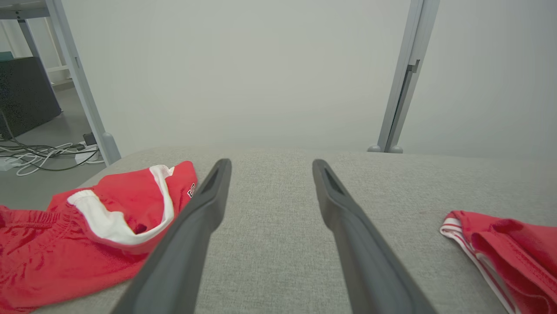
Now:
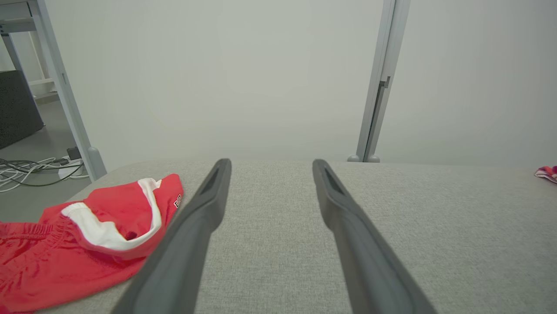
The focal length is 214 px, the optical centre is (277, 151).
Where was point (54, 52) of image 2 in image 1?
[66, 36]
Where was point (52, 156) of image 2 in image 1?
[69, 141]
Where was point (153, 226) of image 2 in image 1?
[164, 218]
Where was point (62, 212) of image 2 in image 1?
[69, 200]
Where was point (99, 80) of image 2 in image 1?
[112, 64]
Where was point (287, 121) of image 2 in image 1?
[304, 107]
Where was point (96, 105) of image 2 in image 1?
[109, 90]
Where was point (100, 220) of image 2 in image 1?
[108, 210]
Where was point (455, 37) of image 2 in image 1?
[495, 16]
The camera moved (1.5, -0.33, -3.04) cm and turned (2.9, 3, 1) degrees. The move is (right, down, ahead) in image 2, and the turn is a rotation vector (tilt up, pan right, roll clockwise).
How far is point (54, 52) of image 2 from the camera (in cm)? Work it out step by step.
Match in image 1: (66, 36)
Lens distortion: too large to triangulate
Depth by eye ≈ 65.3 cm
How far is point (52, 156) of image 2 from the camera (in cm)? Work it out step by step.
Match in image 1: (69, 141)
Lens distortion: too large to triangulate
Depth by eye ≈ 119.7 cm
